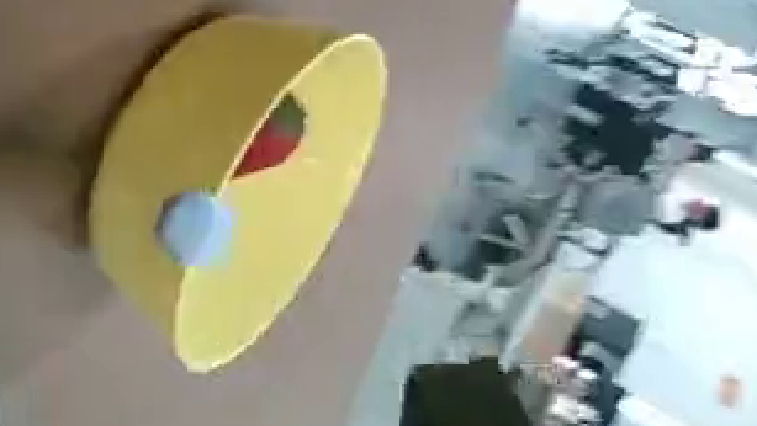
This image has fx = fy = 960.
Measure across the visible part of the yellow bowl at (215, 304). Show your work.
Physical span ≈ 10.0 cm
Edge pixels: (142, 309), (319, 25)
Span in pixels = √((319 − 142)² + (309 − 25)²) = 335 px
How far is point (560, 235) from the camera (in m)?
5.202
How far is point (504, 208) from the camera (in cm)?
528.4
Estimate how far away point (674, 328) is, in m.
6.006
